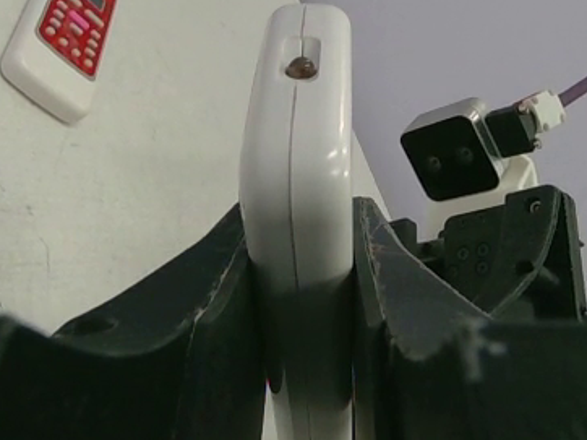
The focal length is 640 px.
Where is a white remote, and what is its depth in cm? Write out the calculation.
Location: (297, 145)
Opposite edges: (252, 260), (353, 259)
Span in pixels = √((353 - 252)² + (260 - 259)²) = 101 px
Physical span ≈ 1.5 cm
Depth = focal length · physical span / span in pixels = 640 · 1.5 / 101 = 9.5 cm
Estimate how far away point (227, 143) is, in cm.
52.9
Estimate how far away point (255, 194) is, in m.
0.091
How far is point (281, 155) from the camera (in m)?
0.091
